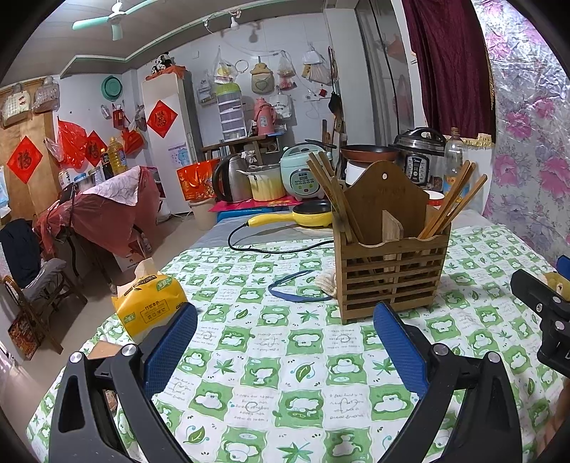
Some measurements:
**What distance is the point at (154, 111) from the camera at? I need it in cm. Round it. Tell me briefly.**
Looks like 178 cm.

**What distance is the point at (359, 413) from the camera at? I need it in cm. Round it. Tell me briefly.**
Looks like 15 cm.

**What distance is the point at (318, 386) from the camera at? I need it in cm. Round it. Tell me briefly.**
Looks like 19 cm.

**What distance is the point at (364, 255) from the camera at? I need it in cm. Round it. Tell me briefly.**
Looks like 23 cm.

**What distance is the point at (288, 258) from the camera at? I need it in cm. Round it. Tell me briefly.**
Looks like 46 cm.

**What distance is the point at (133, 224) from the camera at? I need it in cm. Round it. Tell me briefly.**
Looks like 150 cm.

